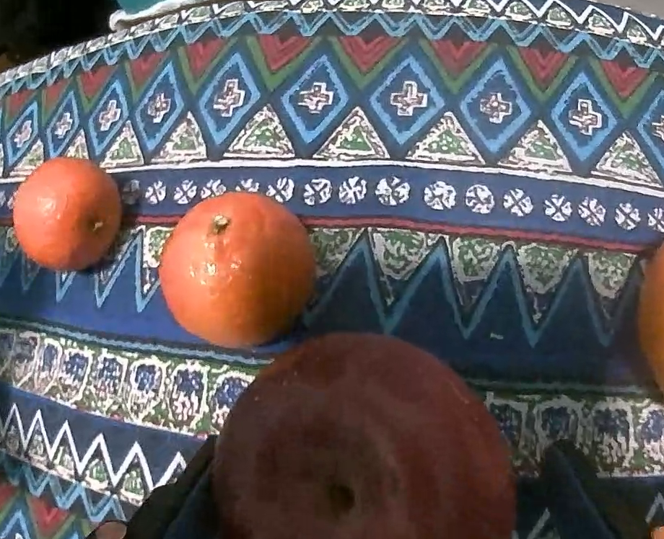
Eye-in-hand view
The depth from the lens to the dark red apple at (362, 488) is 0.071 m.
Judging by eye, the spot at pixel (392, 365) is 0.084 m from the camera.
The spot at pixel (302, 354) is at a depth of 0.090 m.
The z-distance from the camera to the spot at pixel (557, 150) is 0.146 m.
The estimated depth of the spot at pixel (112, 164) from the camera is 0.187 m.
